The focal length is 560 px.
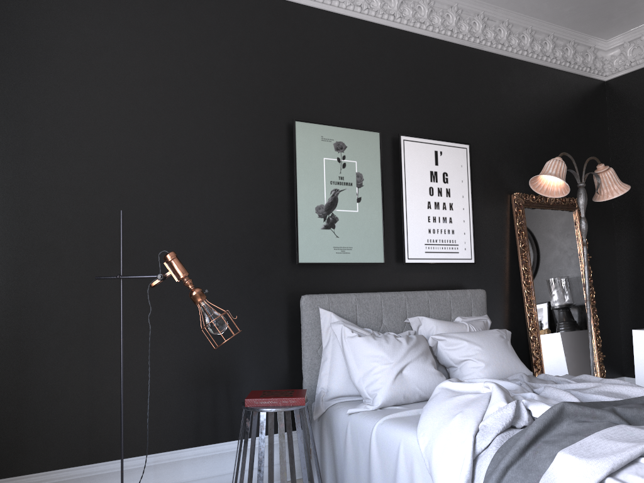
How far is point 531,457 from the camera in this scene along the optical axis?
2.26 m

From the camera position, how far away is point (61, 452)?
326 centimetres

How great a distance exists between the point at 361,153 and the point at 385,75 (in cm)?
77

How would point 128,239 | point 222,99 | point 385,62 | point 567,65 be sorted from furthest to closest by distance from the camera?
point 567,65
point 385,62
point 222,99
point 128,239

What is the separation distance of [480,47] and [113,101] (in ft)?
11.0

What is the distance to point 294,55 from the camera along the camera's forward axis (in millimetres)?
4218

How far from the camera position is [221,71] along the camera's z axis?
392 cm

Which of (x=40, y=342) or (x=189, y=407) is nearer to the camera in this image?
(x=40, y=342)

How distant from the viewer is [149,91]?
366 cm

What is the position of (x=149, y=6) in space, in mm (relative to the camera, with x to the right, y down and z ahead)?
(-1144, -1636, 3708)

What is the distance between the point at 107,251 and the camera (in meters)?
3.47

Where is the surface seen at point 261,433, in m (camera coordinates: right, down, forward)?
(-0.34, 1.01, 3.12)

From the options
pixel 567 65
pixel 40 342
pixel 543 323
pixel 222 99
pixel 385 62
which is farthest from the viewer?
pixel 567 65

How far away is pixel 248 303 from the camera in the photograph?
153 inches

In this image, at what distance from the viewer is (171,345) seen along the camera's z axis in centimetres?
362

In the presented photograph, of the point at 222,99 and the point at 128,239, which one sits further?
the point at 222,99

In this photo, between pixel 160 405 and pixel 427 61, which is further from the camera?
pixel 427 61

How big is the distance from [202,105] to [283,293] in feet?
4.68

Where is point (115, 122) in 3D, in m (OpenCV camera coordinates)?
(-1.31, -0.83, 3.55)

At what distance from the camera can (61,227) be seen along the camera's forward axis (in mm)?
3350

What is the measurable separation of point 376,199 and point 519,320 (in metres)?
1.92

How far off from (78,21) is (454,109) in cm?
310

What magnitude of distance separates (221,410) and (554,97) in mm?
4461
